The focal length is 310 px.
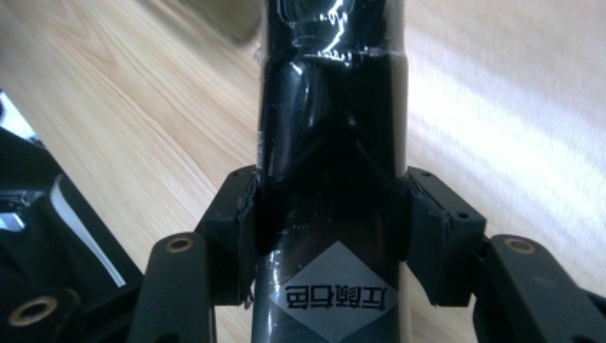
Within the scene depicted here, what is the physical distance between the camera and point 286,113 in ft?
0.256

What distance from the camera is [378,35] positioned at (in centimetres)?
7.5

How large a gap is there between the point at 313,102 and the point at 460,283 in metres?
0.056

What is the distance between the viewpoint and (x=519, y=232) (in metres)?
0.143

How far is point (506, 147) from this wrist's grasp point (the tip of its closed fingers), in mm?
96

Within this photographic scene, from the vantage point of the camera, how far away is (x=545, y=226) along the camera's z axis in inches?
5.50

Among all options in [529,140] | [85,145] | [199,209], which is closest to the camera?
[529,140]

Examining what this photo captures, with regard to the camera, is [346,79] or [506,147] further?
[506,147]

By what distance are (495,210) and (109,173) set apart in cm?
25.7

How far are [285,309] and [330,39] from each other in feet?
0.223

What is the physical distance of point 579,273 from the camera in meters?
0.135

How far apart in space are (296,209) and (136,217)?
19.0 centimetres

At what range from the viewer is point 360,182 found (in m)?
0.078

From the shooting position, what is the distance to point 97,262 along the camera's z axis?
24.1 cm

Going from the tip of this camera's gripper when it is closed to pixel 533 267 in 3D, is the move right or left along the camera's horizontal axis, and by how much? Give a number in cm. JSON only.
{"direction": "right", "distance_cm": 3.6}

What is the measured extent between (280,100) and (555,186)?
0.136 meters

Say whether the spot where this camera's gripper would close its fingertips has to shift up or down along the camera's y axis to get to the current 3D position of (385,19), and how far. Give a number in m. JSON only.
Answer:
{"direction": "up", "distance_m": 0.043}

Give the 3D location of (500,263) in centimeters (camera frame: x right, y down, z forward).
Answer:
(3.9, 1.8, 6.1)

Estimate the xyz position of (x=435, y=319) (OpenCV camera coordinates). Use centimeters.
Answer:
(6.6, 7.4, 15.5)

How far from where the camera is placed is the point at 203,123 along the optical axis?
20.8 centimetres

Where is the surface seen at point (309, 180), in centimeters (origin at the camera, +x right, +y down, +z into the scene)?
(0.2, 0.2, 7.9)

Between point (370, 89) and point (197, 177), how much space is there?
6.31 inches

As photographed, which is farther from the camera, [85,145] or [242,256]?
[85,145]

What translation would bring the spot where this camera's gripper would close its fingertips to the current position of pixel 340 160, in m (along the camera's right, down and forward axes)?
(0.001, -0.009, -0.035)

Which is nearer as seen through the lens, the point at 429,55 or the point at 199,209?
the point at 429,55

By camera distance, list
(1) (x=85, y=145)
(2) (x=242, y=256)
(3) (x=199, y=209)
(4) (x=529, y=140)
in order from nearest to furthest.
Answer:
(2) (x=242, y=256) < (4) (x=529, y=140) < (3) (x=199, y=209) < (1) (x=85, y=145)

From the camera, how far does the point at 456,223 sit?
0.225 feet
